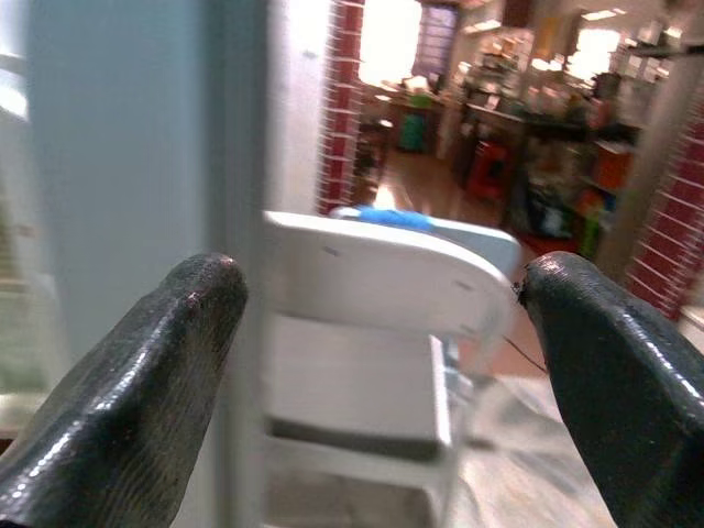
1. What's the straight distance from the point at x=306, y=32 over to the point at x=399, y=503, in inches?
38.4
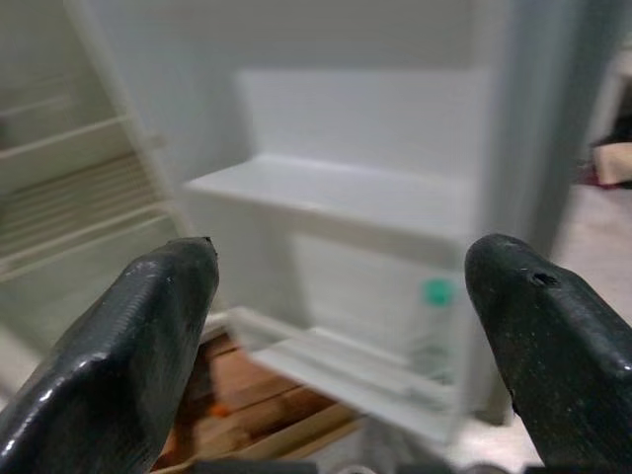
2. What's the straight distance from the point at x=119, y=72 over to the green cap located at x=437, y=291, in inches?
14.5
